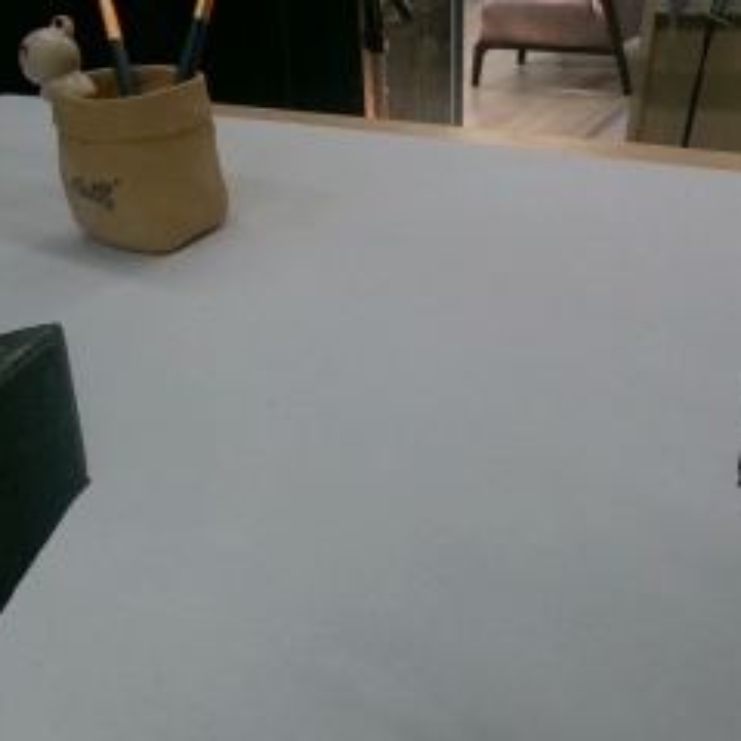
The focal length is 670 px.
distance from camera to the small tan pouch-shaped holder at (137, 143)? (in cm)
30.7
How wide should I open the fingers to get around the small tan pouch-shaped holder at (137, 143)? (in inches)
2.9
